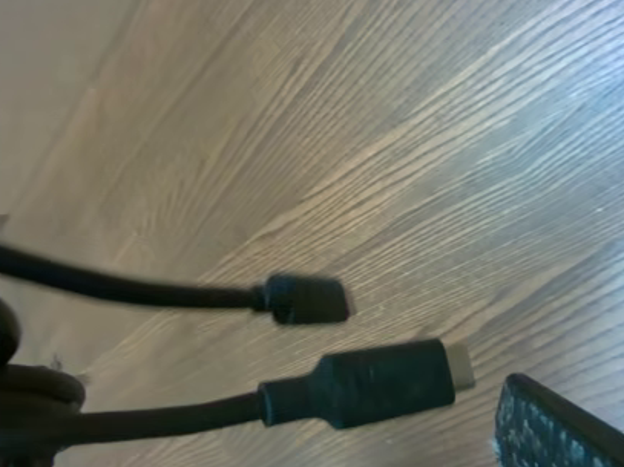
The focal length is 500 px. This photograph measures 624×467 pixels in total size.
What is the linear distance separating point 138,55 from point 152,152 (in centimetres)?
13.7

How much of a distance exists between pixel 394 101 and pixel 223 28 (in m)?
0.247

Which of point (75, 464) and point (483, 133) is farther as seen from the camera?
point (75, 464)

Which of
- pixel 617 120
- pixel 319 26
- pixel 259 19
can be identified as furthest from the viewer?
pixel 259 19

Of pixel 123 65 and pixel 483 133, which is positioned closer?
pixel 483 133

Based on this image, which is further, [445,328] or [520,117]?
[445,328]

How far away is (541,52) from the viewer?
35.9cm

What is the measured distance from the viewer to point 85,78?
2.465 ft

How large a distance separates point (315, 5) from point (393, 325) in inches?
12.40

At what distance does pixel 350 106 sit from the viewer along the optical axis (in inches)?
18.31

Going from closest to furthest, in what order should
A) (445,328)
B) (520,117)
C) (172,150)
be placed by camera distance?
(520,117), (445,328), (172,150)

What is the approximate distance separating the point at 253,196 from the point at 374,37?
0.704 feet

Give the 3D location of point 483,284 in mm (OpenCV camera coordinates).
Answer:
(136, 40, 404)

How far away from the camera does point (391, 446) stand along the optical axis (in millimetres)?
475

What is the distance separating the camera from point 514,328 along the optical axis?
0.393 metres

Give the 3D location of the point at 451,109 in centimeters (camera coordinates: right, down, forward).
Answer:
(11.3, -10.1, 40.4)

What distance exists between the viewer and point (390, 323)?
46.2 centimetres

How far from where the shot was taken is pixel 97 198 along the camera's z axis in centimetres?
77.5

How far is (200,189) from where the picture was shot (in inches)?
24.14

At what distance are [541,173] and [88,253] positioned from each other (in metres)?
0.701

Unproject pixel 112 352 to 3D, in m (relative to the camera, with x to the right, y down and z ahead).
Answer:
(-0.319, 0.191, 0.787)

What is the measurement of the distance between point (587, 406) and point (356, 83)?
0.319 meters

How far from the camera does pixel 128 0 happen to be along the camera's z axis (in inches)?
25.73
